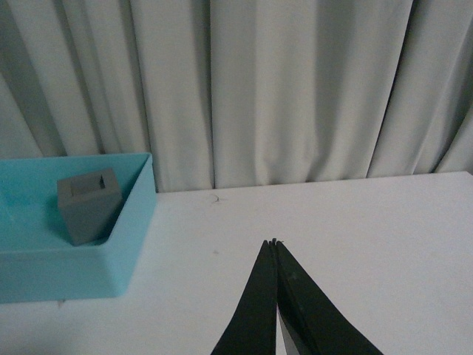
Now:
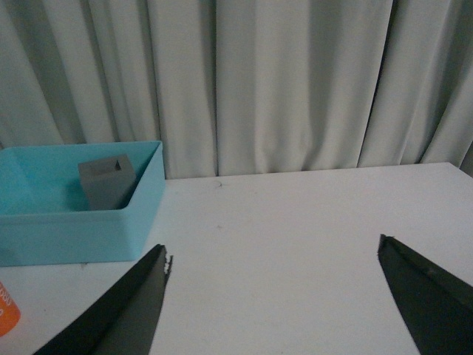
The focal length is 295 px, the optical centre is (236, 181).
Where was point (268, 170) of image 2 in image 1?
[269, 181]
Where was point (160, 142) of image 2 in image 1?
[149, 154]
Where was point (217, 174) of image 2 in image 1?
[214, 187]
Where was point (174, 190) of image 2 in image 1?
[166, 206]
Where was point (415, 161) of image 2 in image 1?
[430, 170]
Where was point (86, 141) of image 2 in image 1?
[65, 150]
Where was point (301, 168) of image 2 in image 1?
[306, 179]
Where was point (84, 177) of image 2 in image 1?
[62, 198]
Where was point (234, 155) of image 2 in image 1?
[232, 166]
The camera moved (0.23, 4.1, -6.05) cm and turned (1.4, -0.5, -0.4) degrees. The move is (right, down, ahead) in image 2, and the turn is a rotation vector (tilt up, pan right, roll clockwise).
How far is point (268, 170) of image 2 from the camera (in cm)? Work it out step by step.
Same point in image 1: (269, 181)
Lens distortion: small
With the camera's turn undone = (269, 181) rotated by (-1.4, 0.5, 0.4) degrees = (272, 188)
Shift in y = 188 − 170 = 18 px
Pixels from centre = 188 − 181 = 7 px
Depth = (focal length × move down − pixels from centre × move ahead) / shift = (295 × 4.1 − 7 × (-6.05)) / 18 = (1209.5 − (-42.35)) / 18 = 1251.85 / 18 = 69.5 cm
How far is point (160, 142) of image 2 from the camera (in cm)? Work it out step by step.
Same point in image 1: (149, 154)
Lens distortion: small
With the camera's turn undone = (149, 154) rotated by (-1.4, 0.5, 0.4) degrees = (152, 161)
Shift in y = 161 − 142 = 19 px
Pixels from centre = 161 − 181 = -20 px
Depth = (focal length × move down − pixels from centre × move ahead) / shift = (295 × 4.1 − (-20) × (-6.05)) / 19 = (1209.5 − 121) / 19 = 1088.5 / 19 = 57.3 cm
